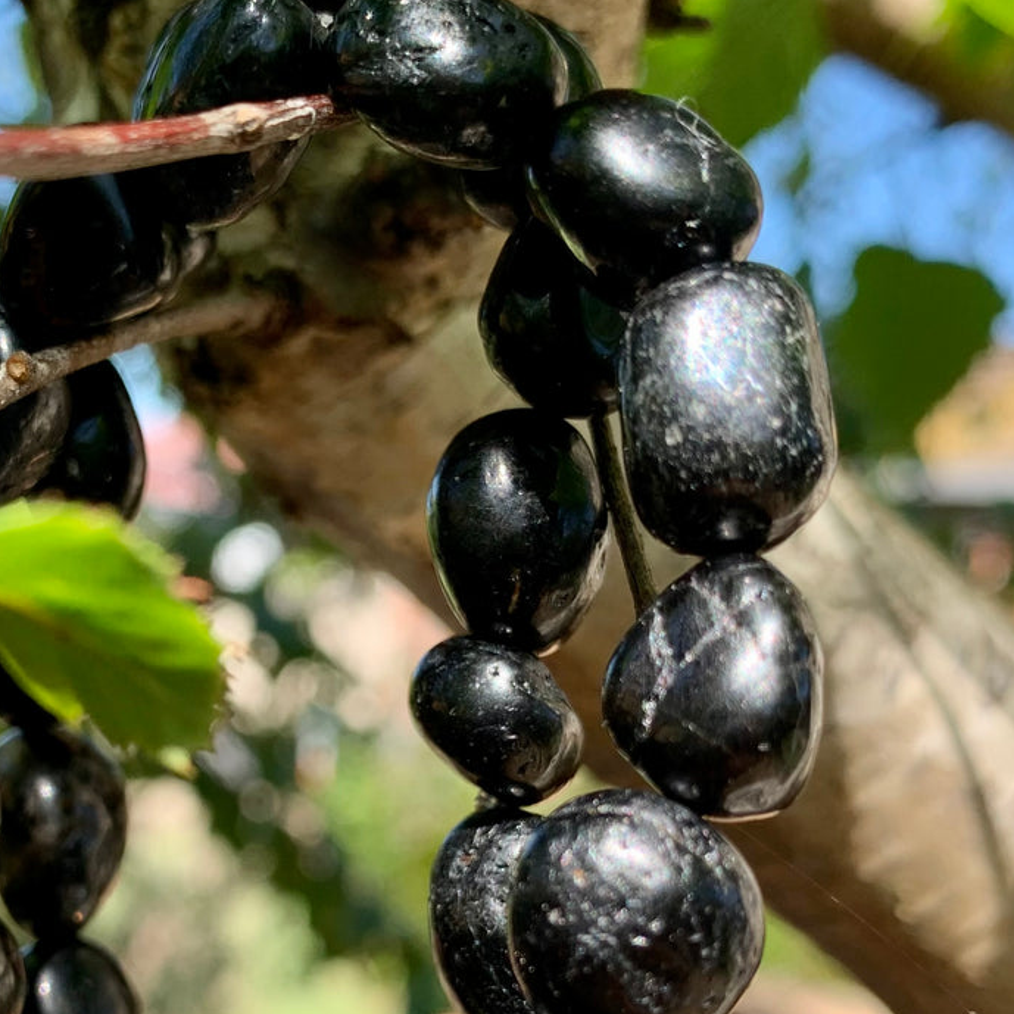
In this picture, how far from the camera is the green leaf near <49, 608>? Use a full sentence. The distance between the lens and the green leaf near <49, 608> is 10.7 cm.
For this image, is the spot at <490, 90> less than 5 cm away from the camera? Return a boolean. False
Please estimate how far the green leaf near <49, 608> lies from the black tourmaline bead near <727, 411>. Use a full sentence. The real-world distance between the green leaf near <49, 608> and the black tourmaline bead near <727, 411> is approximately 3.5 cm.
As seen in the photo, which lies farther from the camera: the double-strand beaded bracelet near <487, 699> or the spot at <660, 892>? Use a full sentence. In terms of distance to the camera, between the double-strand beaded bracelet near <487, 699> and the spot at <660, 892> the larger belongs to the double-strand beaded bracelet near <487, 699>.
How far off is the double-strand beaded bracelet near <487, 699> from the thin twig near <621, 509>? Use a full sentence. The actual distance between the thin twig near <621, 509> and the double-strand beaded bracelet near <487, 699> is close to 1.4 cm.
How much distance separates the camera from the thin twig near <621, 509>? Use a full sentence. The estimated depth of the thin twig near <621, 509> from the camera is 12.9 cm.
